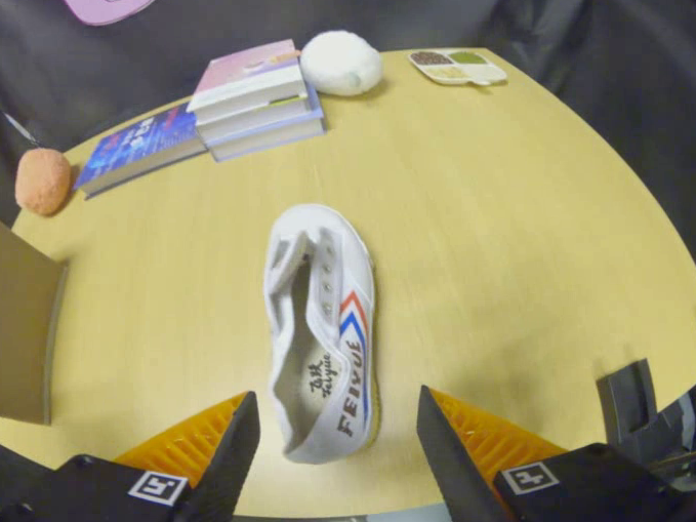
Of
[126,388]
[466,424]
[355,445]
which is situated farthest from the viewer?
[126,388]

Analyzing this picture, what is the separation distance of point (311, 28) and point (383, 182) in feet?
1.88

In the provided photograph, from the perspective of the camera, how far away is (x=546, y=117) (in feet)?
1.38

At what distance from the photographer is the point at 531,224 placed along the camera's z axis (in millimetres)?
325

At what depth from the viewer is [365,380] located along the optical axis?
0.732ft

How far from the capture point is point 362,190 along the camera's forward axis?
375mm

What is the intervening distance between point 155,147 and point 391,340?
473mm

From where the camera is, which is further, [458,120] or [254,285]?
[458,120]

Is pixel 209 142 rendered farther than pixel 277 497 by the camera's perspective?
Yes

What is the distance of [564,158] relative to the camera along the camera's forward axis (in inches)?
14.65

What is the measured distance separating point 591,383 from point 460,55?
2.180 ft

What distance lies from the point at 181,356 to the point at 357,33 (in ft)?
2.64

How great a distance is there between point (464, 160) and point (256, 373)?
14.18 inches

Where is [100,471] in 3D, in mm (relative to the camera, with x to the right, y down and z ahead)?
(-70, 68, 57)

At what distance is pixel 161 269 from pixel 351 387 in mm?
279

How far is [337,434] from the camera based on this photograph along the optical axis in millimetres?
192

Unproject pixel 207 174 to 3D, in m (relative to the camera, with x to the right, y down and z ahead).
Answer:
(-0.197, -0.141, 0.433)

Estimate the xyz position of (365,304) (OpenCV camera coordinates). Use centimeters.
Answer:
(1.4, 3.8, 25.7)

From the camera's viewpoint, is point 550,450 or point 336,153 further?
point 336,153

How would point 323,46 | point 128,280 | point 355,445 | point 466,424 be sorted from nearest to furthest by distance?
point 466,424 → point 355,445 → point 128,280 → point 323,46

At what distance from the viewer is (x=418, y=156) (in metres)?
0.40

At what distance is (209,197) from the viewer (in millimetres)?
406

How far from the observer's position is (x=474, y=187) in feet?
1.18
